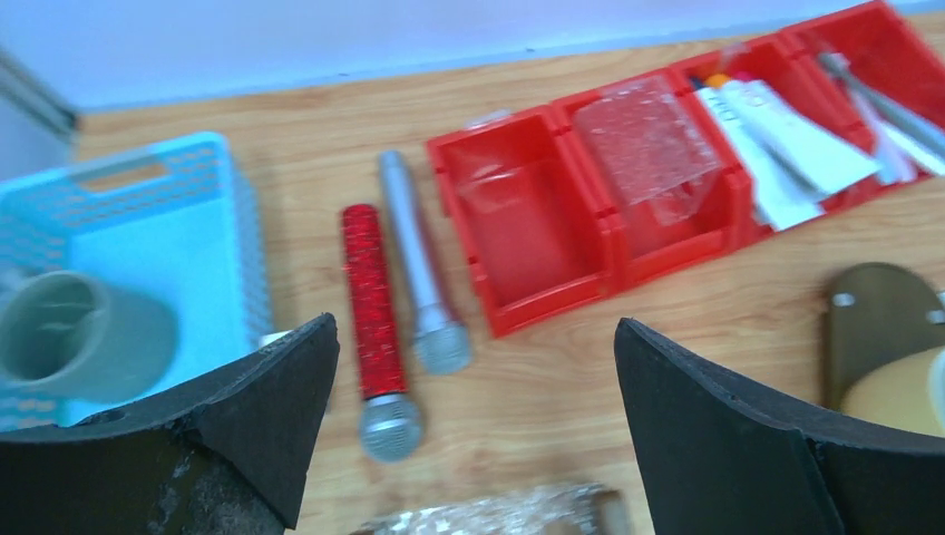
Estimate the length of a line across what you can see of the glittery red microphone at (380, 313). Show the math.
Real span ≈ 22.8 cm
Endpoints: (371, 206), (393, 461)
Span in pixels = √((393 - 371)² + (461 - 206)²) = 256 px
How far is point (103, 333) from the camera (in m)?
0.368
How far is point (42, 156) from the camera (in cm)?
54.3
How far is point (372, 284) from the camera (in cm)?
42.7
